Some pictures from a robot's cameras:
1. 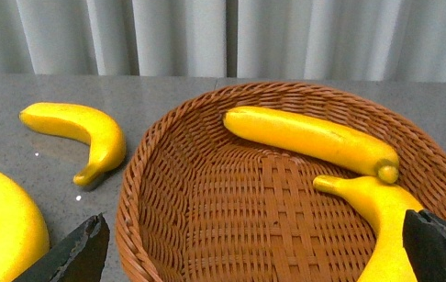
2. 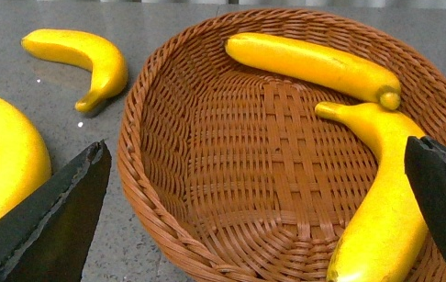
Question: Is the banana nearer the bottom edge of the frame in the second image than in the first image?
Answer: No.

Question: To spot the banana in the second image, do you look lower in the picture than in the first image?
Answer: No.

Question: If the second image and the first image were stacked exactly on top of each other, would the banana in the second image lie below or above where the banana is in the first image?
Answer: Above.

